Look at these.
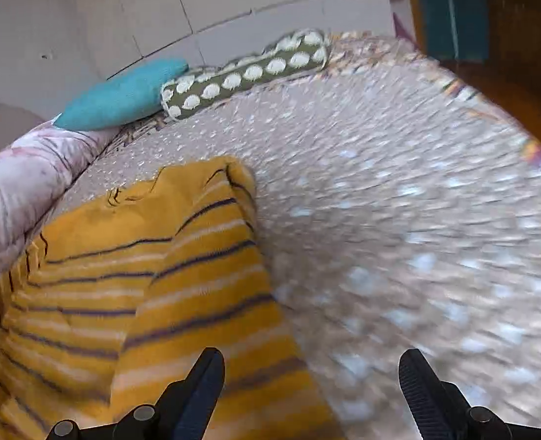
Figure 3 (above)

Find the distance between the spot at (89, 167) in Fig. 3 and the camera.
769 mm.
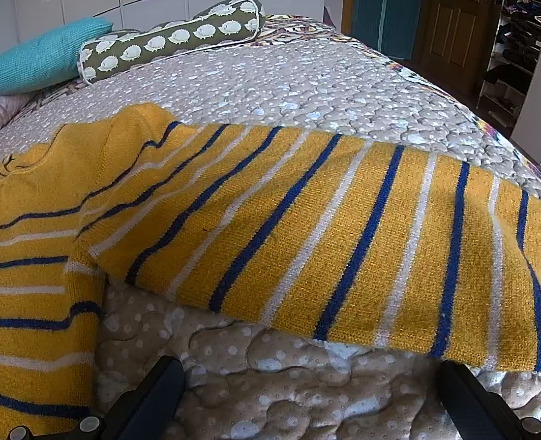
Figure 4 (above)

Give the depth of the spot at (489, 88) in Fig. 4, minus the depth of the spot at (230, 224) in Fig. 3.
1342 mm.
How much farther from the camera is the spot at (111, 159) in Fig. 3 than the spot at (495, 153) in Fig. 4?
490 mm.
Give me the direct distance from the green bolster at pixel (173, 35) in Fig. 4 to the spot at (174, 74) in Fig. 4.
228 mm.
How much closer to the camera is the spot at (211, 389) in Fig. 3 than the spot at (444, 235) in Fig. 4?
37 mm.
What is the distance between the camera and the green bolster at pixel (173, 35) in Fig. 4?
543 mm.
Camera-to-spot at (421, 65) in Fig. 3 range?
545 mm.
